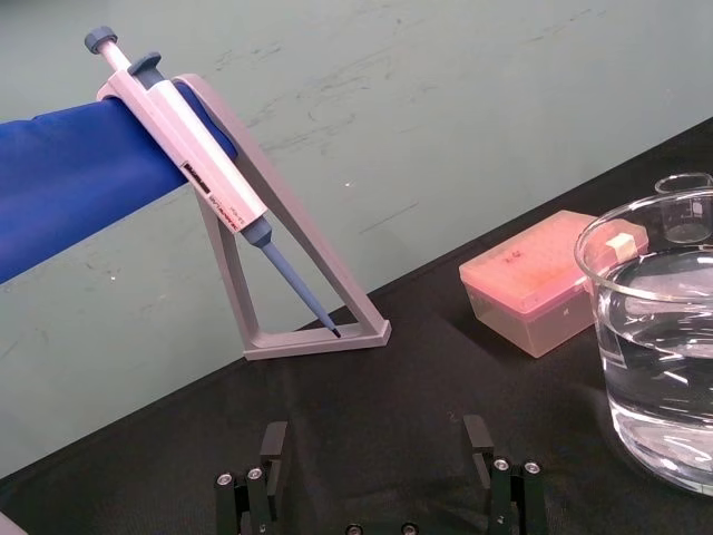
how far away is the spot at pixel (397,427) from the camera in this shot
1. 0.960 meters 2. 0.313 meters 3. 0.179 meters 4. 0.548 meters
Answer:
2
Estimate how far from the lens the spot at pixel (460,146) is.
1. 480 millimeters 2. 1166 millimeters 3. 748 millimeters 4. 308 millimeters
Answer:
3
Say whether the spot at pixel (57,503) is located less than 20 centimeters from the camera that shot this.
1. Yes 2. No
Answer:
2
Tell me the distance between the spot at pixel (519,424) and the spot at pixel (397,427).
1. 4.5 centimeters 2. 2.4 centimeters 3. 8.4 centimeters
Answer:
3
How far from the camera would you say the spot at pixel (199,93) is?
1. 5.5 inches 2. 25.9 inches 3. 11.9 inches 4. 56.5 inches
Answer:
3
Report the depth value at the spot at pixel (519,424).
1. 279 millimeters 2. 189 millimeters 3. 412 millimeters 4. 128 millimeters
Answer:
1
